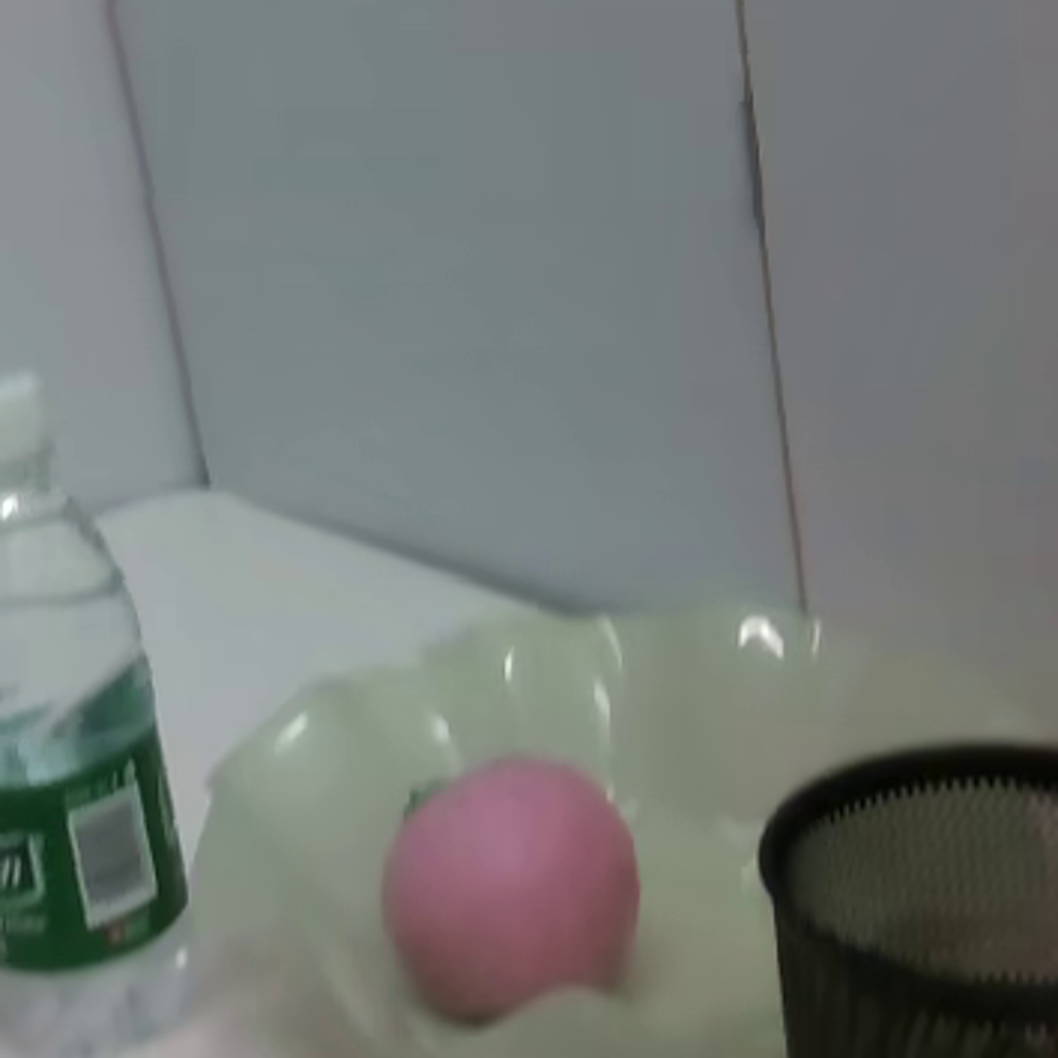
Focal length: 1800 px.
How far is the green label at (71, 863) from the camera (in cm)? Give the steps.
Physical size ≈ 4.9 cm
Edge pixels: (56, 783), (91, 962)
Size in pixels = sqrt((91 - 56)^2 + (962 - 783)^2) = 182 px
Distance from the camera = focal length * physical size / size in pixels = 1800 * 4.9 / 182 = 48.5 cm
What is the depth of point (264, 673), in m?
0.705
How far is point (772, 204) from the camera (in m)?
0.577
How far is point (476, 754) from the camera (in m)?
0.550
